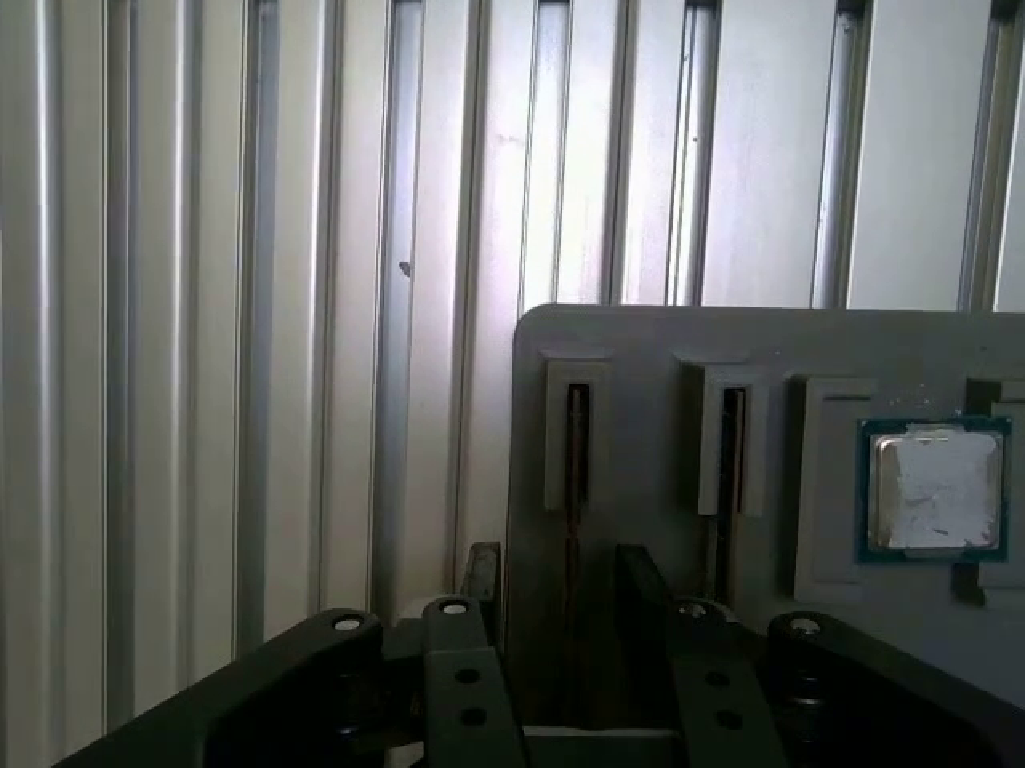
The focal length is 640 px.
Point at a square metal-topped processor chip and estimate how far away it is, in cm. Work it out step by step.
Location: (937, 495)
Edge pixels: (934, 423), (934, 559)
Size in the image = 559 - 423 = 136 px
Physical size ≈ 3.4 cm
Depth = focal length · physical size / size in the image = 640 · 3.4 / 136 = 16.0 cm
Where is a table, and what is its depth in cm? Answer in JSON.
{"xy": [194, 320], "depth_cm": 17.7}
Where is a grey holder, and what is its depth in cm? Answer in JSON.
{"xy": [673, 343], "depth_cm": 16.3}
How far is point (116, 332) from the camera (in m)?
0.178
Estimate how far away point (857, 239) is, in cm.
16.7
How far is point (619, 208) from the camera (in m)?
0.169
